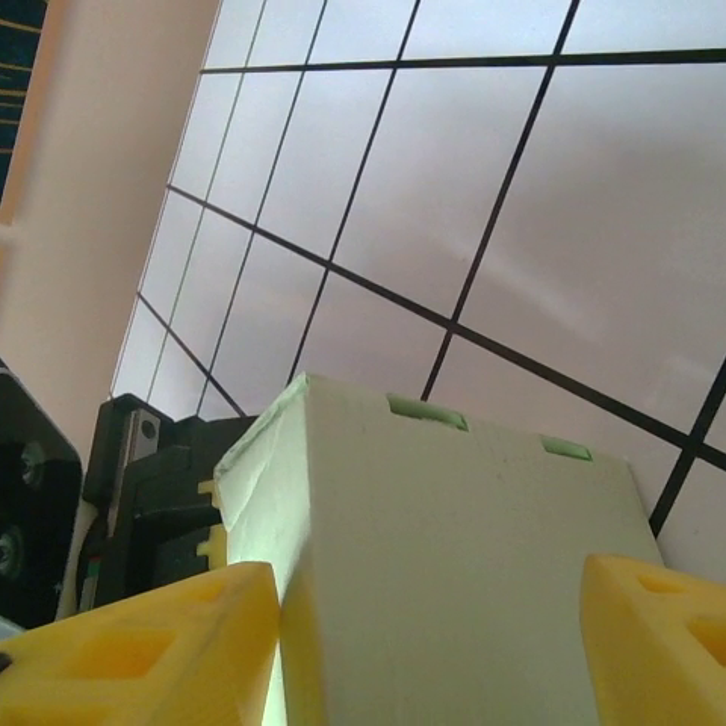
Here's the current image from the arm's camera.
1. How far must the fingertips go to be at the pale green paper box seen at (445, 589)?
I estimate 0.009 metres.
